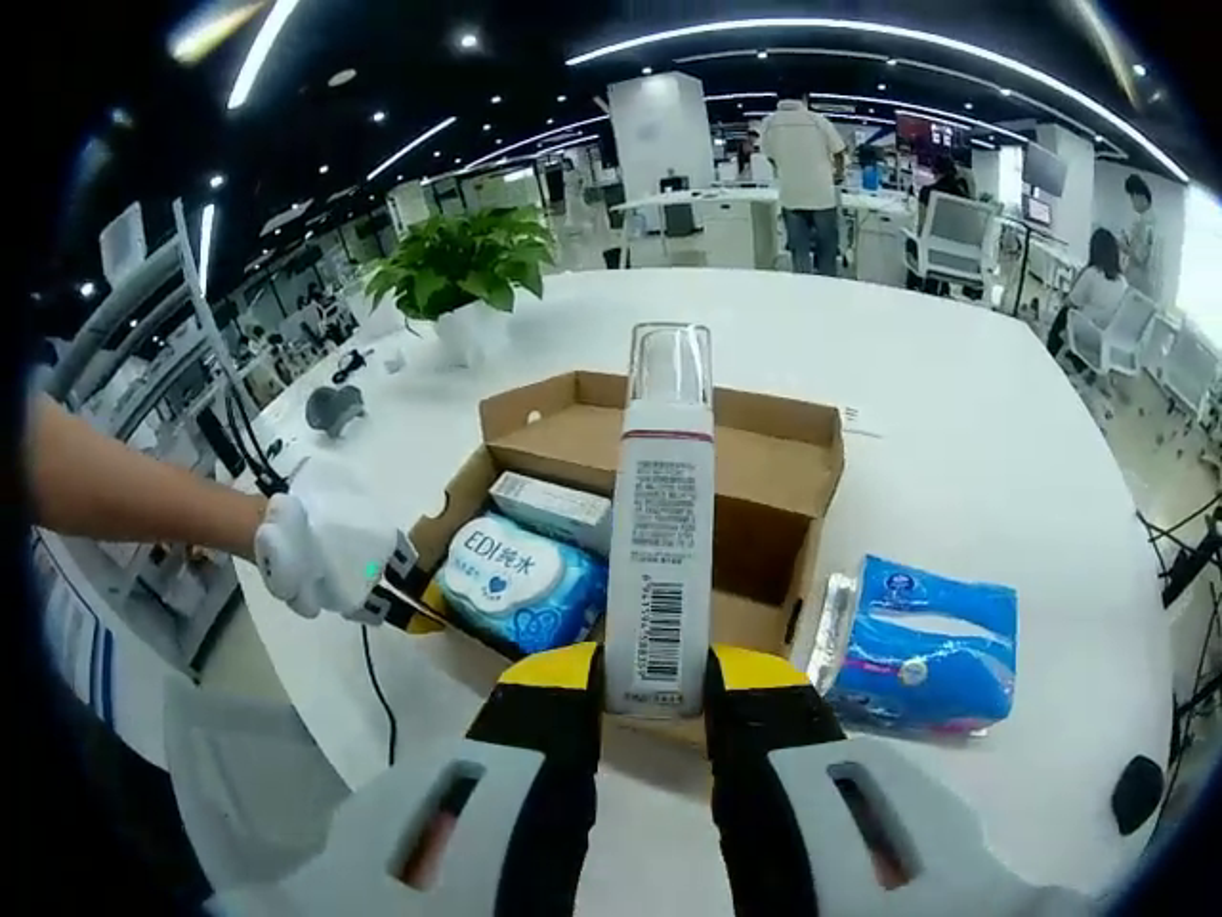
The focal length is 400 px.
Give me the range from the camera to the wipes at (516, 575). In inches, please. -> Approx. 10.7in.
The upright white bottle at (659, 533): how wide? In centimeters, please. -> Approx. 2.6cm.
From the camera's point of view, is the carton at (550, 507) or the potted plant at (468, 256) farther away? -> The potted plant.
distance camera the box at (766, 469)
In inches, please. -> Approx. 12.0in.
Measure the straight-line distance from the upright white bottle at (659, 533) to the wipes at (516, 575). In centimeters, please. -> Approx. 20.3cm.
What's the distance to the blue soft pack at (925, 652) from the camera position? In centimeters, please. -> Approx. 17.6cm.
